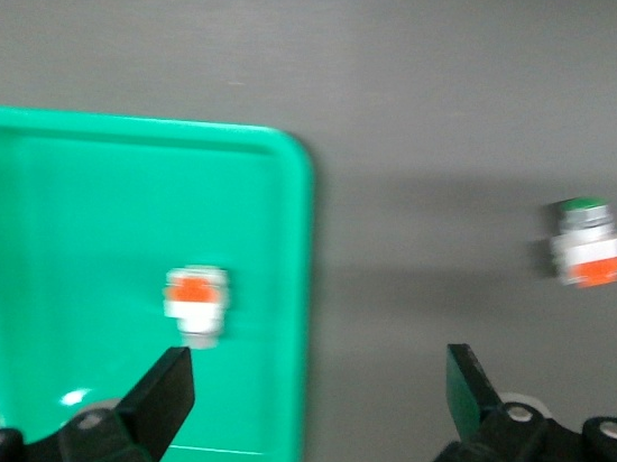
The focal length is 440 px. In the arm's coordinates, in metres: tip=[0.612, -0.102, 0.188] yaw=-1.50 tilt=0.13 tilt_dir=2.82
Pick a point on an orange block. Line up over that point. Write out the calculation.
Orange block: at (199, 296)
Spot straight below the gripper: (347, 237)
Gap right in the image ≈ -0.115 m
Gap up in the image ≈ -0.038 m
Image right, in the arm's axes = (cos(yaw), sin(yaw)) = (cos(-1.50), sin(-1.50)) = (0.071, -0.997)
Image up, in the arm's axes = (-sin(yaw), cos(yaw)) = (0.997, 0.071)
Move = gap right · image right + gap up · image up = -0.115 · (0.071, -0.997) + (-0.038) · (0.997, 0.071) = (-0.046, 0.112) m
New position = tip + move = (0.612, -0.102) + (-0.046, 0.112) = (0.566, 0.010) m
Length of the move = √((-0.046)² + 0.112²) = 0.121 m
Lined up already (within 0.02 m)? 0.121 ≥ 0.02, so no
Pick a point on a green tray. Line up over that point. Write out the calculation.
Green tray: at (98, 218)
Spot straight below the gripper: (347, 237)
Gap right in the image ≈ -0.206 m
Gap up in the image ≈ 0.019 m
Image right, in the arm's axes = (cos(yaw), sin(yaw)) = (cos(-1.50), sin(-1.50)) = (0.071, -0.997)
Image up, in the arm's axes = (-sin(yaw), cos(yaw)) = (0.997, 0.071)
Move = gap right · image right + gap up · image up = -0.206 · (0.071, -0.997) + 0.019 · (0.997, 0.071) = (0.004, 0.207) m
New position = tip + move = (0.612, -0.102) + (0.004, 0.207) = (0.616, 0.105) m
Length of the move = √(0.004² + 0.207²) = 0.207 m
Lined up already (within 0.02 m)? 0.207 ≥ 0.02, so no
